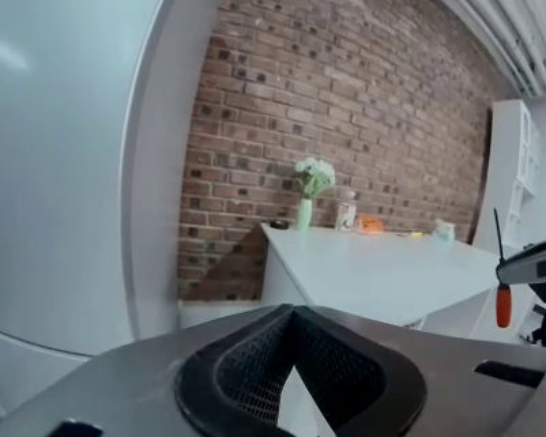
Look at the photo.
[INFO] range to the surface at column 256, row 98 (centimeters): 73.0
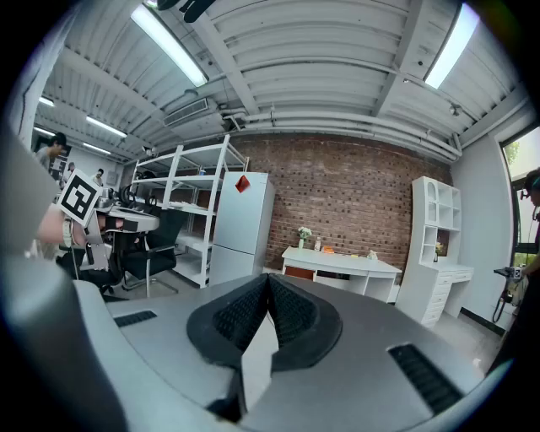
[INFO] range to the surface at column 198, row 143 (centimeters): 241.7
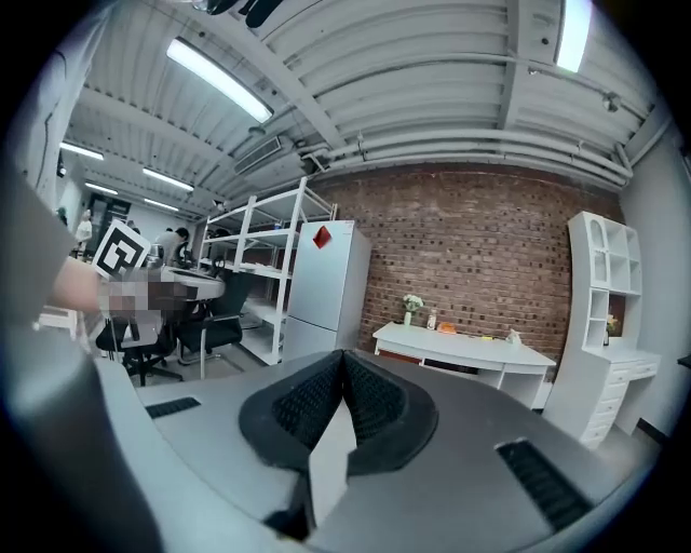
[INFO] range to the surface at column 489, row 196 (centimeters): 122.1
